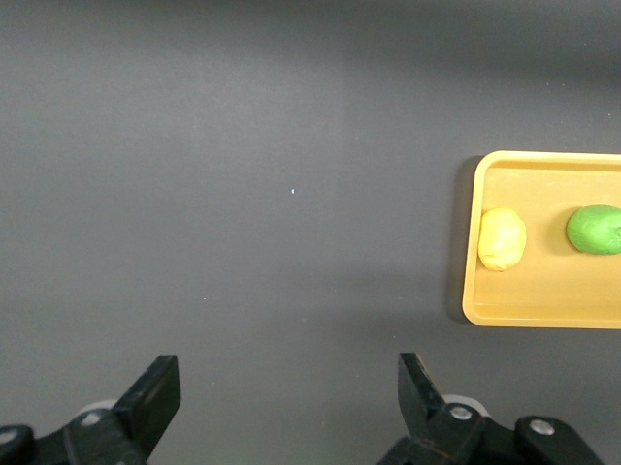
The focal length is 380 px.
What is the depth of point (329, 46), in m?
0.535
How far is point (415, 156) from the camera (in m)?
0.559
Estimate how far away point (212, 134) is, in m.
0.553
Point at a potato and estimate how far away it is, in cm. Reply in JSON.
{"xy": [502, 238], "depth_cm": 52.4}
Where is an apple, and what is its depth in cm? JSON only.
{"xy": [595, 229], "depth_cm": 51.3}
